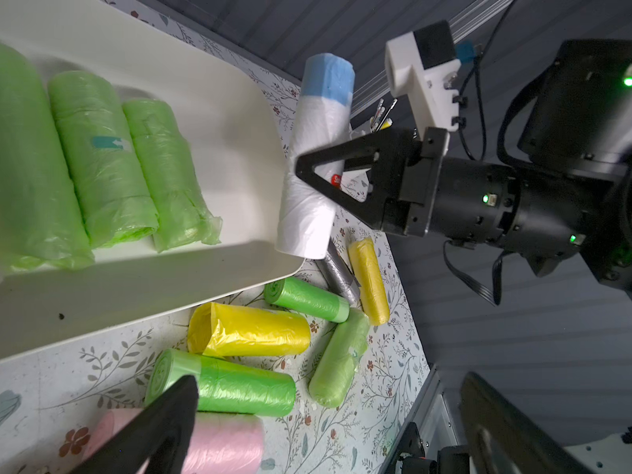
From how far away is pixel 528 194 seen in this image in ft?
0.518

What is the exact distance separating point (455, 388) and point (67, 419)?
2.545 feet

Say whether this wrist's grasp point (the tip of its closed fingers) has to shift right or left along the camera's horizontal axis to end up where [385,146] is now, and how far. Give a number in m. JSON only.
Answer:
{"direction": "right", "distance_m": 0.042}

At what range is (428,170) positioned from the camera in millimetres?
158

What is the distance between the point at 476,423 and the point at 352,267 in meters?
0.460

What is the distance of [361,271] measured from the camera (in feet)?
1.698

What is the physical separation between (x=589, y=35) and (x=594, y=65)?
59.6 cm

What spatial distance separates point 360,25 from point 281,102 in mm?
226

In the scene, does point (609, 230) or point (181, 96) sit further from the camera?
point (181, 96)

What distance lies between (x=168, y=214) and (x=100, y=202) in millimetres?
49

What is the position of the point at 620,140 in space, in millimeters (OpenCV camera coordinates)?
(155, -46, 128)

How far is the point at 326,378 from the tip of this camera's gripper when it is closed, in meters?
0.286

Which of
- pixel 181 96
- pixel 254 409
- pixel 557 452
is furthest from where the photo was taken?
pixel 181 96

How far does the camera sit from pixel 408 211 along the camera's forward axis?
0.540 feet

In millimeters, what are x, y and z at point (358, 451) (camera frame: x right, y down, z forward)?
(67, 313, 412)

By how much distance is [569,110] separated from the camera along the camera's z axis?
0.135 meters

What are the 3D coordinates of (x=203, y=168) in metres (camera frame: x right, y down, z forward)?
(-0.142, -0.081, 0.343)

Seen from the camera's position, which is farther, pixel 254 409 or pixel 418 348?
pixel 418 348

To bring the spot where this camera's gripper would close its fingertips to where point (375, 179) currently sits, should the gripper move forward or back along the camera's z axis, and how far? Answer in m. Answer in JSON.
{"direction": "forward", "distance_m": 0.080}

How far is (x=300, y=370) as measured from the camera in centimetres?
37.3

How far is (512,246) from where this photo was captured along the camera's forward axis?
0.573ft

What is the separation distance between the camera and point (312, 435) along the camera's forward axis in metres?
0.357

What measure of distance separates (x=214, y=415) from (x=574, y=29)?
0.835 m

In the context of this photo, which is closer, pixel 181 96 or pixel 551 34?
pixel 181 96

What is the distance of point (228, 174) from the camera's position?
1.216ft

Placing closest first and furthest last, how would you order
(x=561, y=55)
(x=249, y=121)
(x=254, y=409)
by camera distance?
1. (x=561, y=55)
2. (x=254, y=409)
3. (x=249, y=121)

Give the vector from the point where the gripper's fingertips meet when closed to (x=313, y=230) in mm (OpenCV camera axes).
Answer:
(-6, -55, 114)
